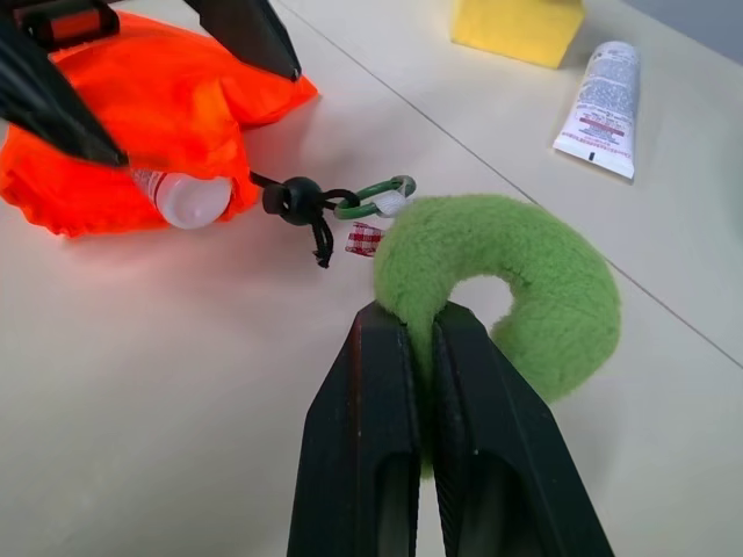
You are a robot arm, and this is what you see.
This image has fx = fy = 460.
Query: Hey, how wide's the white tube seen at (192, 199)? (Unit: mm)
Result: 33 mm.
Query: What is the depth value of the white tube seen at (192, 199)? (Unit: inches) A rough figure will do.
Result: 8 in.
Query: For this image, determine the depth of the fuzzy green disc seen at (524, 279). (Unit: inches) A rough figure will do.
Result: 4 in.
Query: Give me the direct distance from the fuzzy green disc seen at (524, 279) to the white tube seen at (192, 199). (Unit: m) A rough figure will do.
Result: 0.15 m.
